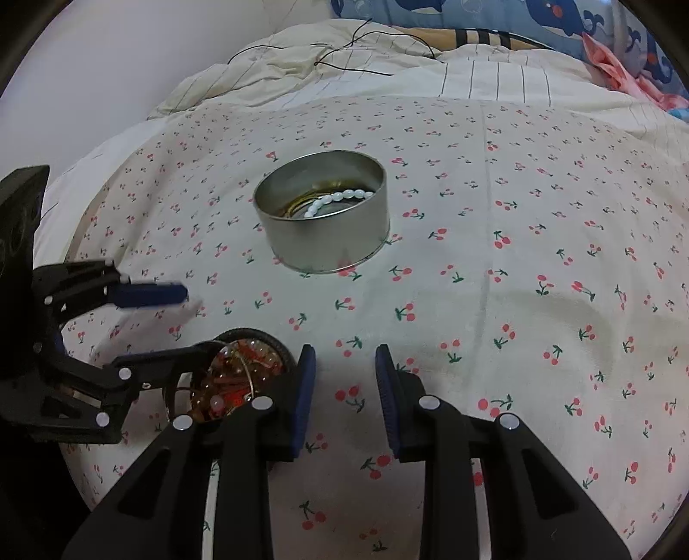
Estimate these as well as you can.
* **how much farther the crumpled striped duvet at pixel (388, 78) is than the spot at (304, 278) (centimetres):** 24
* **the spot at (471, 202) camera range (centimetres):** 19
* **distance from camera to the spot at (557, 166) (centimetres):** 19
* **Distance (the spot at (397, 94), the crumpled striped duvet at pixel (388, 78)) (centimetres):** 8
